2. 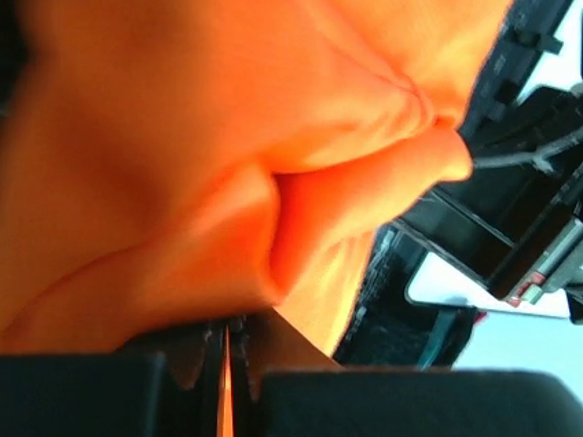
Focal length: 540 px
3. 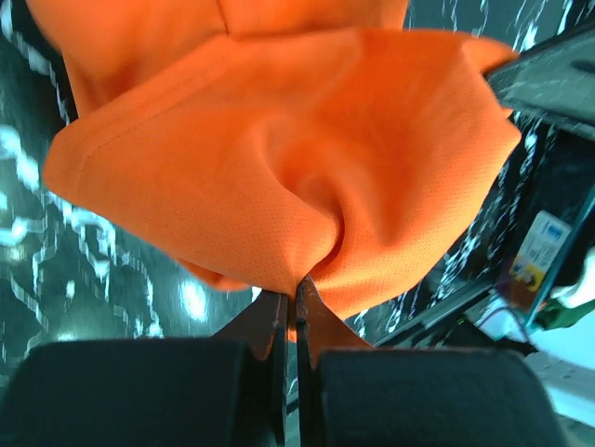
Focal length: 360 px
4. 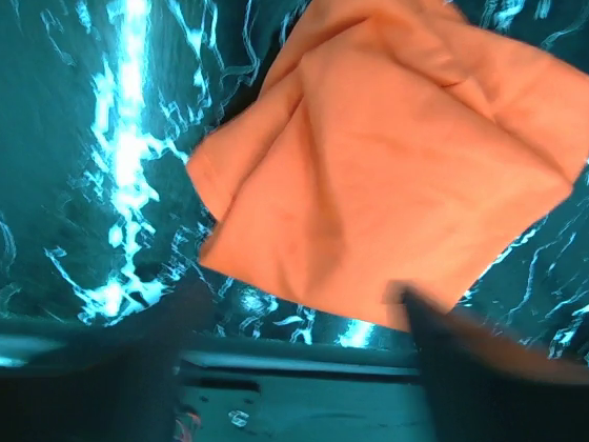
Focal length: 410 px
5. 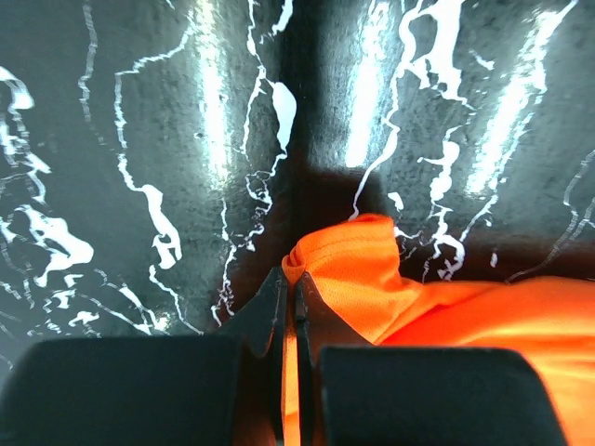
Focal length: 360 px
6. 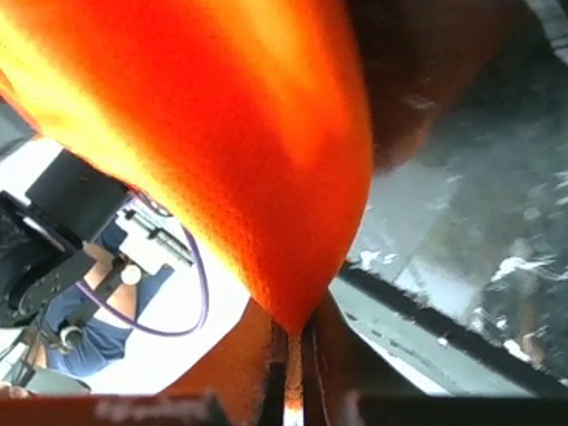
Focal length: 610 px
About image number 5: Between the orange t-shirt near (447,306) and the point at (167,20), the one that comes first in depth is the point at (167,20).
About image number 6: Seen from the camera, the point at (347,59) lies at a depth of 87 millimeters.
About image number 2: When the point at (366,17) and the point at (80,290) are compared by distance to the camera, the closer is the point at (80,290).
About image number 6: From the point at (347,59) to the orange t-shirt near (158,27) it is 27 millimeters.
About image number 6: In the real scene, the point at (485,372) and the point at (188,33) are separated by 213 millimeters, point to point.
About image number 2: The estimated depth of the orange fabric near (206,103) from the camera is 79 millimeters.
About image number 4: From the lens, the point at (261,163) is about 236 millimeters away.
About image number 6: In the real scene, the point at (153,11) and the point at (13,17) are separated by 20 millimeters, point to point.
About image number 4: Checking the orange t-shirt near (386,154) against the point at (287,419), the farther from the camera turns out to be the point at (287,419).
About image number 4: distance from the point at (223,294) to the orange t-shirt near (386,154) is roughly 171 millimeters
